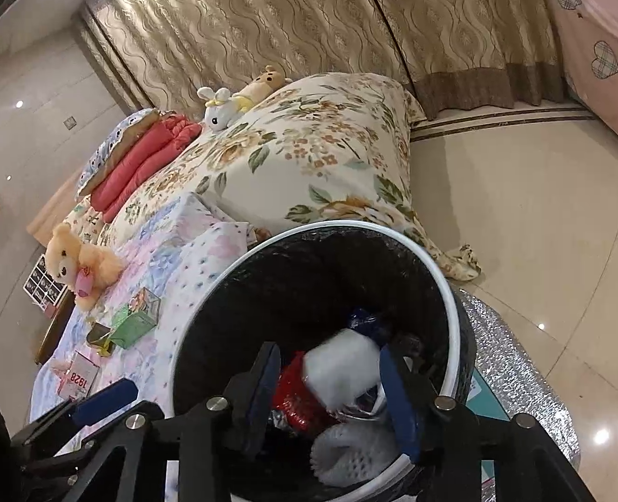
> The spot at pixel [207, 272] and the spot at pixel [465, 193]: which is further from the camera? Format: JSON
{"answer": "spot at pixel [465, 193]"}
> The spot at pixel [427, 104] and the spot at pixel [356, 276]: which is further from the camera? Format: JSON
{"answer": "spot at pixel [427, 104]"}
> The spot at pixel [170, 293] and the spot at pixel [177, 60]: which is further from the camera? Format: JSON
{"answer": "spot at pixel [177, 60]"}
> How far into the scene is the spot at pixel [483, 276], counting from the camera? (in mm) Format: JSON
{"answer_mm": 649}
